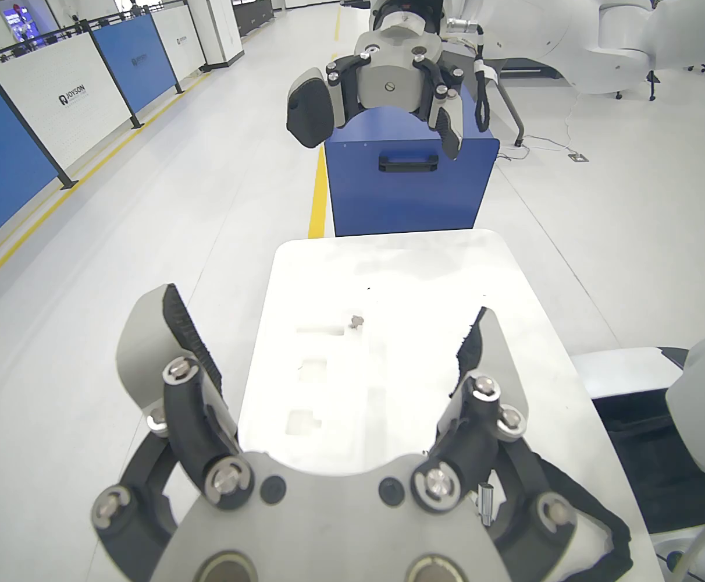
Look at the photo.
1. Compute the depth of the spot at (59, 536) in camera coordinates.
Around 30.0 inches.
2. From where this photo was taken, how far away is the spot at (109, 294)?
58.7 inches, roughly.
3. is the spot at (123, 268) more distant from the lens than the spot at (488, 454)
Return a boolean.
True
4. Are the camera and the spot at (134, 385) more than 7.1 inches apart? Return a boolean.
False
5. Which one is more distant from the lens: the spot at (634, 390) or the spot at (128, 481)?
Probably the spot at (634, 390).
